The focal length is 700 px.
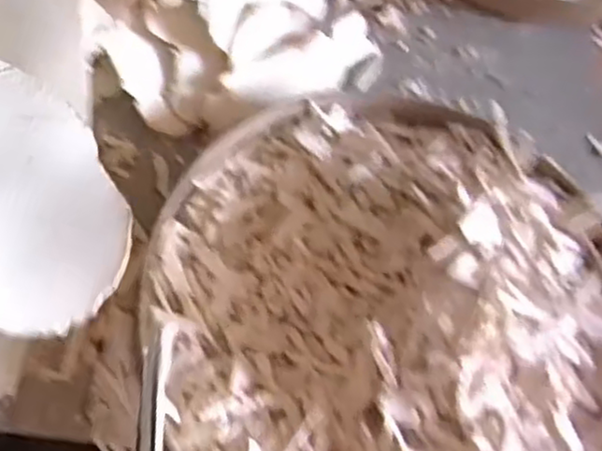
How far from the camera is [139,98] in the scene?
47.8 cm

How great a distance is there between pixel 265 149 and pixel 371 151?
0.233ft

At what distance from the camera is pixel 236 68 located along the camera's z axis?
491mm

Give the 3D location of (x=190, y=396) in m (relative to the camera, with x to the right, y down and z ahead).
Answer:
(-0.064, 0.096, 0.403)

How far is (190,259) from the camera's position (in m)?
0.441

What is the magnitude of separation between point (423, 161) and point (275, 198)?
0.102 m

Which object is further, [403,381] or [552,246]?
[552,246]

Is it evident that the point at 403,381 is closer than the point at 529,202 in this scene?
Yes

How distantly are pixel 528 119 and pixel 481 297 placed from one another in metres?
0.208

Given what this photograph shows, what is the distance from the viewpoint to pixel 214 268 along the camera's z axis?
43.9cm

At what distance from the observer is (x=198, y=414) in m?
0.397

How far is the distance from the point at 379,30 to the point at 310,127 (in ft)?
0.427

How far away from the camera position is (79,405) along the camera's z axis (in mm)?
416

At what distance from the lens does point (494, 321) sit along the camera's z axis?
1.341ft

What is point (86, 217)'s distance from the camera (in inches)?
12.37

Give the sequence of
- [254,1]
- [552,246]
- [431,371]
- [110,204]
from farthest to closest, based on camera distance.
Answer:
1. [254,1]
2. [552,246]
3. [431,371]
4. [110,204]

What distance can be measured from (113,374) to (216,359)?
0.203 ft

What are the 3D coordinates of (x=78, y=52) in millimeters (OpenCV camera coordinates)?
(-155, -120, 463)

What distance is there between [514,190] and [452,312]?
4.33 inches

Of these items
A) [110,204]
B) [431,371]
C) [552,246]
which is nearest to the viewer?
[110,204]

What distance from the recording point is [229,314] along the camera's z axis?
436mm

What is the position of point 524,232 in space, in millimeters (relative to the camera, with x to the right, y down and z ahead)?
(136, 2, 457)
